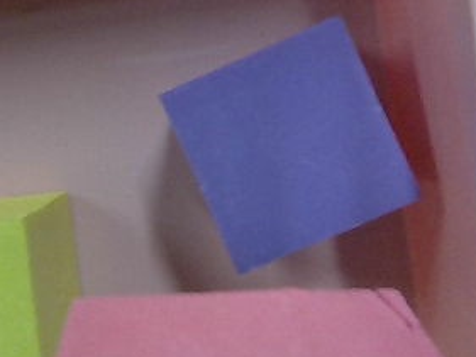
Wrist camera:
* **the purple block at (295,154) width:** 60 millimeters
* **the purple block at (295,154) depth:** 238 millimeters
